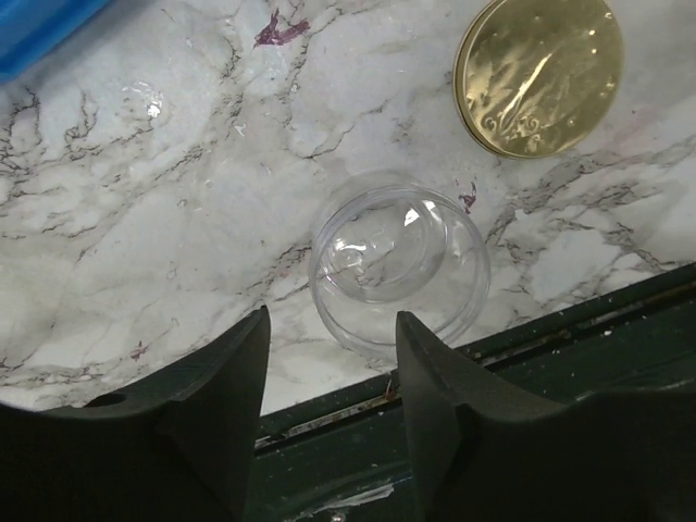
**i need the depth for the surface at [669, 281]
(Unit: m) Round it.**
0.27

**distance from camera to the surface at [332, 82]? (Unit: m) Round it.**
0.22

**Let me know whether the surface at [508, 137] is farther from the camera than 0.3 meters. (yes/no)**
No.

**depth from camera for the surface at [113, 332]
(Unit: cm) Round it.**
26

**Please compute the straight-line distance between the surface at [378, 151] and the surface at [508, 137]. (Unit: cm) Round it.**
7

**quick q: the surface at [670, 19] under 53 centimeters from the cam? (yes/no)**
Yes.

